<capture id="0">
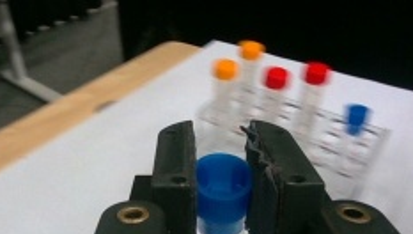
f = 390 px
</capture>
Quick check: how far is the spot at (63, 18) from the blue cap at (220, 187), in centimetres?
251 centimetres
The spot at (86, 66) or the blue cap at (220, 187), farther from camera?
the spot at (86, 66)
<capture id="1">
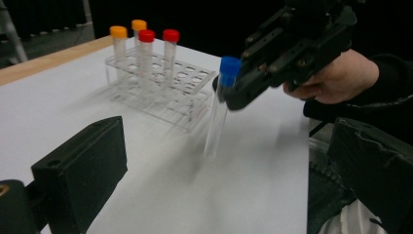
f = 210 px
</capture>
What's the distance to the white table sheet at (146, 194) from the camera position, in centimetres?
23 centimetres
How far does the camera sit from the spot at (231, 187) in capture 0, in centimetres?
9 centimetres
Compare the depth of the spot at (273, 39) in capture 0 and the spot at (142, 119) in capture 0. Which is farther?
the spot at (273, 39) in capture 0
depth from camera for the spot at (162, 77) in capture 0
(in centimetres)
57 centimetres
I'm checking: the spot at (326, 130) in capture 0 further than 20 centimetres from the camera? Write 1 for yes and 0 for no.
1
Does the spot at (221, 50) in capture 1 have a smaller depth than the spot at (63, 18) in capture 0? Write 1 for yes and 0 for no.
1
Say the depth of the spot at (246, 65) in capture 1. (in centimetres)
20 centimetres
